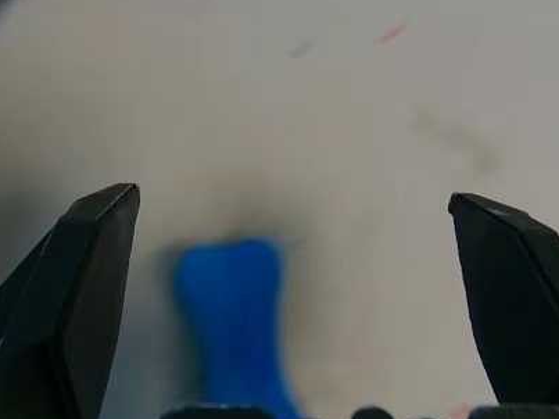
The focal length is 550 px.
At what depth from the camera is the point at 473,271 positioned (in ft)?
0.376

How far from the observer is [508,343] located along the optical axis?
3.92 inches

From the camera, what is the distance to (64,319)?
0.078m

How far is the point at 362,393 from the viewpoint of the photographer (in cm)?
17.3

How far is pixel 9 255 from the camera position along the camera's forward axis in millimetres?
174

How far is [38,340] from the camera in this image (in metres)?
0.074

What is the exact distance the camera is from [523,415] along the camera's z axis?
6.8cm
